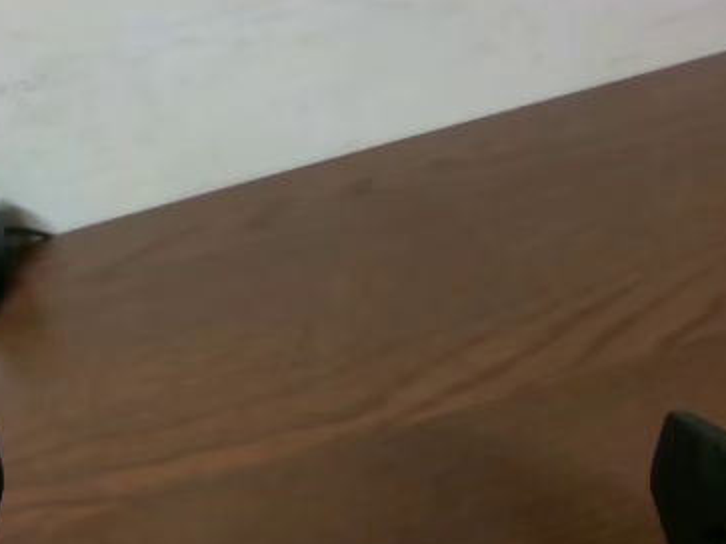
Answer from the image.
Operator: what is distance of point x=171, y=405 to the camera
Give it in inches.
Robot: 14.4 in.
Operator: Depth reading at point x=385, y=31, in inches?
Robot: 21.9 in.
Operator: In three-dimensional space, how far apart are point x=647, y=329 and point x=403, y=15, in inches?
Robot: 13.6 in.
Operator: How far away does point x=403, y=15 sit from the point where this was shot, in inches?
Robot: 21.8 in.
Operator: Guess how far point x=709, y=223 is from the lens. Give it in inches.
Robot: 16.1 in.
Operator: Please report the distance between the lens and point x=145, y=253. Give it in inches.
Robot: 20.7 in.
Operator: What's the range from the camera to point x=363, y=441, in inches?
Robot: 12.5 in.
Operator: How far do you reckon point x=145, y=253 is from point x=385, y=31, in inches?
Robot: 11.0 in.
